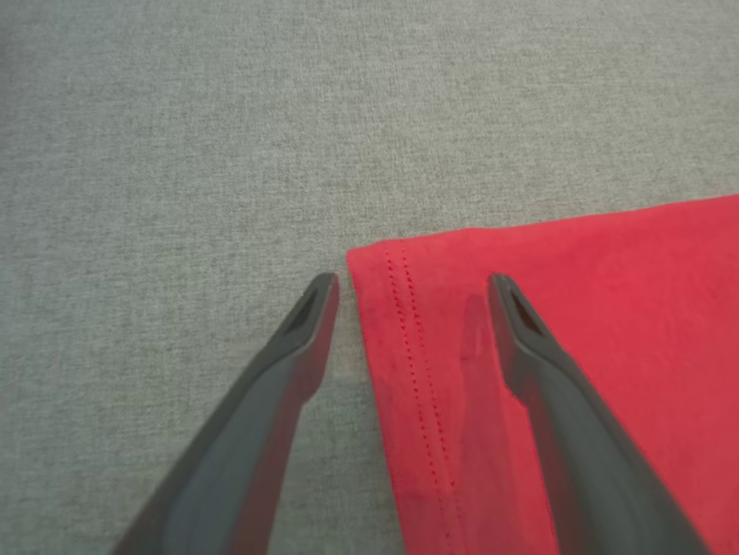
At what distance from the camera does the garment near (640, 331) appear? 4.8 in.
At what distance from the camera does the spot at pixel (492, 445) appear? 4.5 in.
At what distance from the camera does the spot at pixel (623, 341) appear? 4.8 in.
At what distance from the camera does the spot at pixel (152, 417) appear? 4.7 in.
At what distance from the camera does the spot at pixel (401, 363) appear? 4.8 in.
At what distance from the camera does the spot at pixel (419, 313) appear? 4.9 in.
